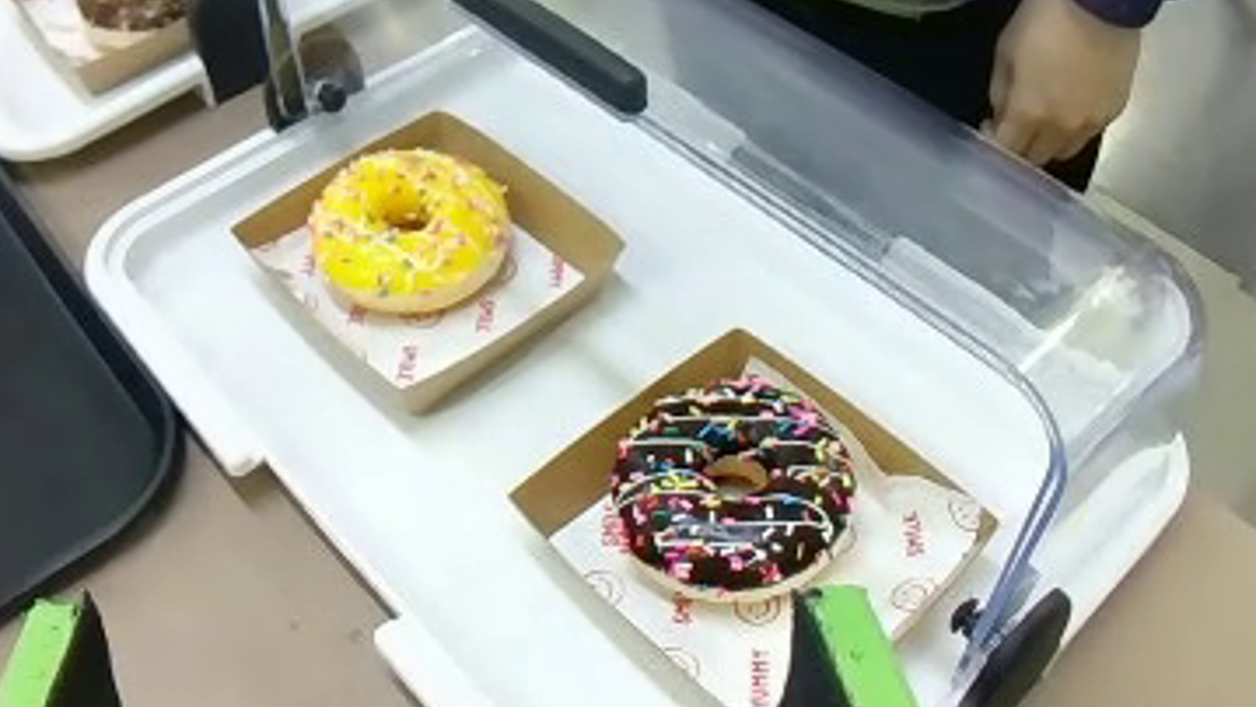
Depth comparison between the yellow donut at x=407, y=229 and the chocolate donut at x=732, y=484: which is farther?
the yellow donut

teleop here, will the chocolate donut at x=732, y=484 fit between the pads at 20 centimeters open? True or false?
true

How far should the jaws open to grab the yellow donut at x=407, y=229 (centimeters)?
roughly 9.1 centimeters

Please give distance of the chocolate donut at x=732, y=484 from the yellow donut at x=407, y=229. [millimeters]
roughly 213 millimeters

